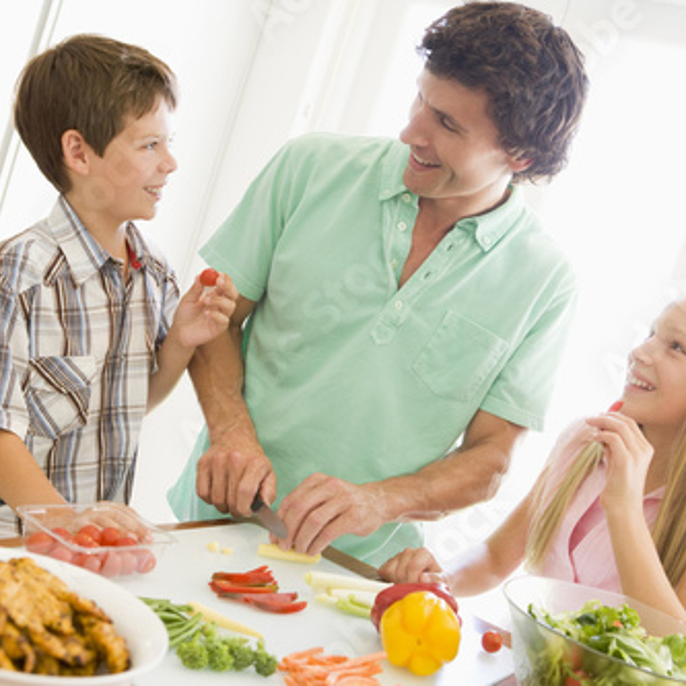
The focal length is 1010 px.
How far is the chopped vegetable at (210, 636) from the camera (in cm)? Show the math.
Endpoints: (141, 600), (276, 658)
Actual size ≈ 15.5 cm
Size in pixels = √((276 - 141)² + (658 - 600)²) = 147 px
Distance = focal length · actual size / size in pixels = 1010 · 15.5 / 147 = 106.5 cm
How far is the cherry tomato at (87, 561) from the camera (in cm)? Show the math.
Endpoints: (73, 555), (101, 566)
Actual size ≈ 3.4 cm
Size in pixels = √((101 - 73)² + (566 - 555)²) = 30 px
Distance = focal length · actual size / size in pixels = 1010 · 3.4 / 30 = 114.5 cm
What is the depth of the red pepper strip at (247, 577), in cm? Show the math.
Endpoints: (212, 580), (272, 571)
Actual size ≈ 7.8 cm
Size in pixels = √((272 - 212)² + (580 - 571)²) = 61 px
Distance = focal length · actual size / size in pixels = 1010 · 7.8 / 61 = 129.1 cm
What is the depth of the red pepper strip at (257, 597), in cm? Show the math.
Endpoints: (218, 596), (298, 596)
Actual size ≈ 10.1 cm
Size in pixels = 298 - 218 = 80 px
Distance = focal length · actual size / size in pixels = 1010 · 10.1 / 80 = 127.5 cm
